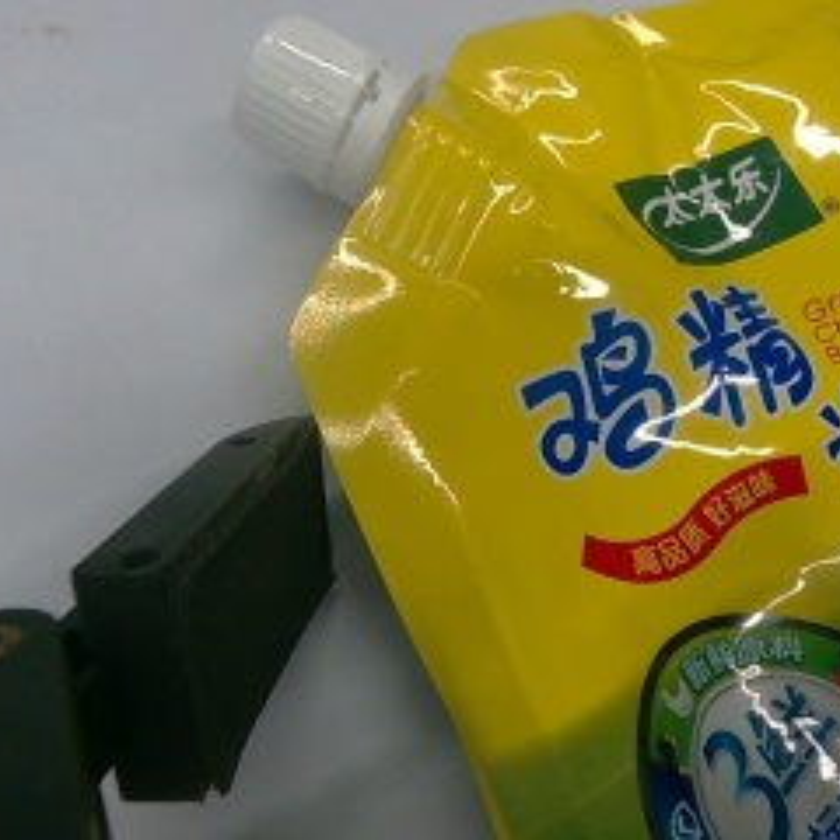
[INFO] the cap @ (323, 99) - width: 0.02 m
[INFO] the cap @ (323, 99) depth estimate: 0.10 m
